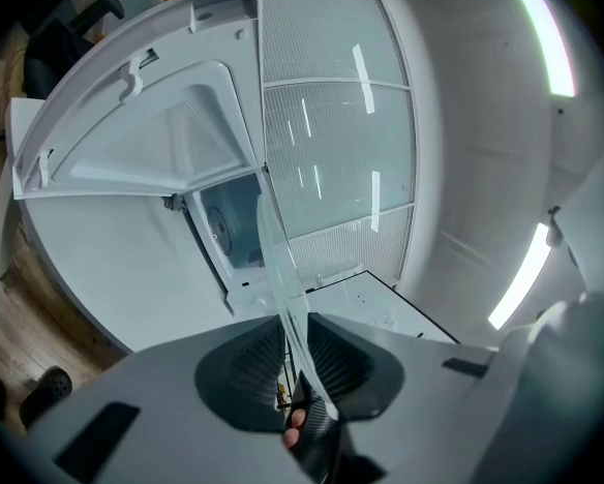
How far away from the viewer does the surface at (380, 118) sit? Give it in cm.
97
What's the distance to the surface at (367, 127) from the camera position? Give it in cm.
98
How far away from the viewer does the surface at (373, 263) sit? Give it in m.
1.65
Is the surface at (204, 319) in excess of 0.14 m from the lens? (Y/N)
Y
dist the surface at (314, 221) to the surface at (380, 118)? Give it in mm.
989
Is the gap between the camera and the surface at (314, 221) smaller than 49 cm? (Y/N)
N
